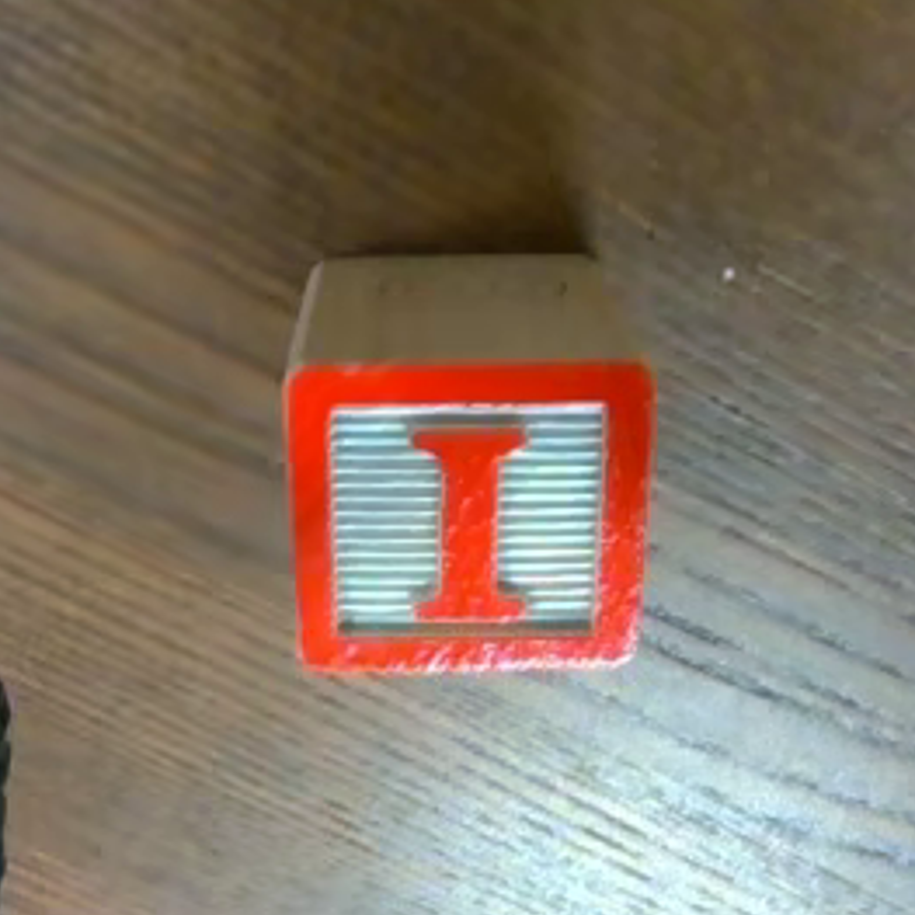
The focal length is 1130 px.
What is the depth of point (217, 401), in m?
0.12
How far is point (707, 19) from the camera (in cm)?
11.2
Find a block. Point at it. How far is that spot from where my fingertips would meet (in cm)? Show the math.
Where the fingertips would meet: at (424, 711), depth ≈ 9.5 cm
Block: at (471, 377), depth ≈ 9.1 cm
Forward = object depth - fingertip depth = 9.1 - 9.5 = -0.4 cm
Right of the fingertips ≈ 0.4 cm
Down from the fingertips ≈ -2.8 cm
Total distance = sqrt(forward^2 + right^2 + down^2) = sqrt((-0.4)^2 + 0.4^2 + (-2.8)^2) = 2.9 cm
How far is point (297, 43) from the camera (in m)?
0.11
